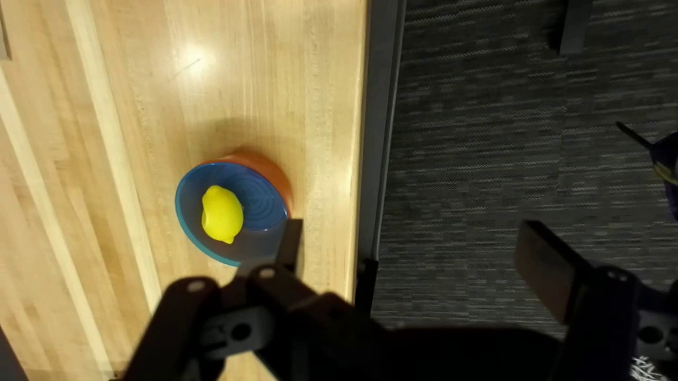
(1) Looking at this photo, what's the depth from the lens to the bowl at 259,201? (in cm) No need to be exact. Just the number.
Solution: 39
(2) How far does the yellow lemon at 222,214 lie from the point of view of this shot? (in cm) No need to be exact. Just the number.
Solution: 38
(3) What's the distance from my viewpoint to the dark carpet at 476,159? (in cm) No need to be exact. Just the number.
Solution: 142
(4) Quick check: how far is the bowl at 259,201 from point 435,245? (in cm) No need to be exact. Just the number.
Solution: 135
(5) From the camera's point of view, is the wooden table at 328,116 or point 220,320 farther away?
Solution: wooden table at 328,116
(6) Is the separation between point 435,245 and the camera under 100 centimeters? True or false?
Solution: False.
